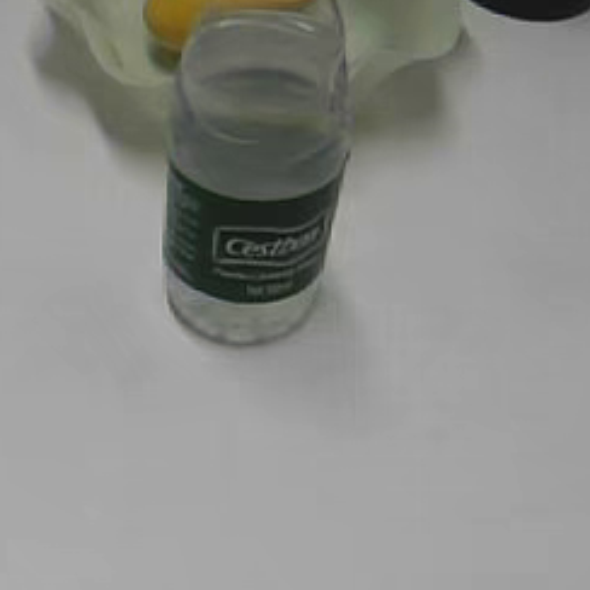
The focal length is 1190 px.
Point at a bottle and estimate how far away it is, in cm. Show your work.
Position in the image: (262, 122)
Edges: (175, 101), (346, 111)
Size in the image = √((346 − 175)² + (111 − 101)²) = 171 px
Actual size ≈ 5.5 cm
Distance from the camera = focal length × actual size / size in the image = 1190 × 5.5 / 171 = 38.3 cm
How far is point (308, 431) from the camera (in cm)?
42.8
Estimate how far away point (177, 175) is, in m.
0.41
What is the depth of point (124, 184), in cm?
50.9
